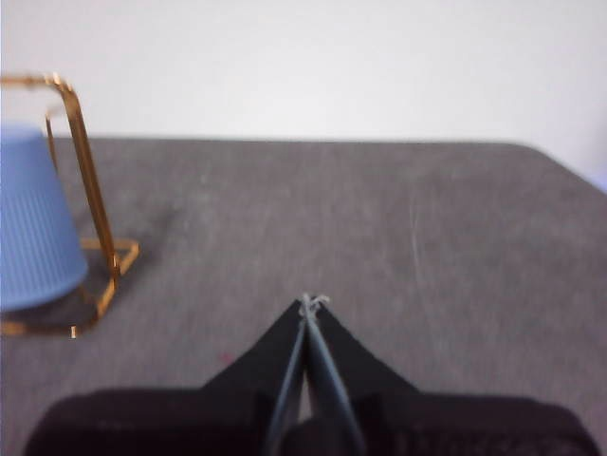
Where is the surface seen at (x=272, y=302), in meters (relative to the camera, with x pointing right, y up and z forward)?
(-0.032, -0.063, 0.353)

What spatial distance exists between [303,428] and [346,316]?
230mm

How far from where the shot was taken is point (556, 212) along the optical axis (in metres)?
0.522

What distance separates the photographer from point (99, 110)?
0.729 metres

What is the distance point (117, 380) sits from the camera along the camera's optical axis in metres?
0.277

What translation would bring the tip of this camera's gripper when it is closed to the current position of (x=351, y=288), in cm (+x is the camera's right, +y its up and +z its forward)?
(3.4, -2.5, 25.1)

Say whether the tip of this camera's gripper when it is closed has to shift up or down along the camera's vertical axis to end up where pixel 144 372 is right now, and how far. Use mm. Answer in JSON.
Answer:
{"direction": "down", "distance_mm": 67}

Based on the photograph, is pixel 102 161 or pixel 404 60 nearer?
pixel 102 161

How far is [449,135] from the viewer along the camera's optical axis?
2.531 feet

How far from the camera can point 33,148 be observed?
0.268 metres

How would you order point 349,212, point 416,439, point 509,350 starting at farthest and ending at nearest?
1. point 349,212
2. point 509,350
3. point 416,439

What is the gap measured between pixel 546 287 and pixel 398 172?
0.287 m

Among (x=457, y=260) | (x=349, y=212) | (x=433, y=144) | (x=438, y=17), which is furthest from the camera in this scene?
(x=433, y=144)

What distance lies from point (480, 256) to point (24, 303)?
386 millimetres

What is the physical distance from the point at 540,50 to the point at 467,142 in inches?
7.10

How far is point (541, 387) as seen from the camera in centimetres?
28.5

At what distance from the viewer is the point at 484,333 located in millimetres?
328

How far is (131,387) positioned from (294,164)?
0.426 m

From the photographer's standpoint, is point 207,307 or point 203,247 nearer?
point 207,307

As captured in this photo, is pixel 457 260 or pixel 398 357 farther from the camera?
pixel 457 260

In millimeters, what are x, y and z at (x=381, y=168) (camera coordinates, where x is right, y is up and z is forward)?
(106, 87, 640)

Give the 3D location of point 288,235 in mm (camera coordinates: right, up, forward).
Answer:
(-24, -9, 454)

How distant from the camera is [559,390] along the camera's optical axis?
282mm

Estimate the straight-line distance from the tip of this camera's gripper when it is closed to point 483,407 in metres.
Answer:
0.070

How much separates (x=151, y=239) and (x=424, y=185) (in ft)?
1.169

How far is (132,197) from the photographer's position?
1.716 feet

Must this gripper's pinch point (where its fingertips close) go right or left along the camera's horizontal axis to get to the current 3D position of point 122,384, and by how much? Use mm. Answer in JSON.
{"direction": "left", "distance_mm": 121}
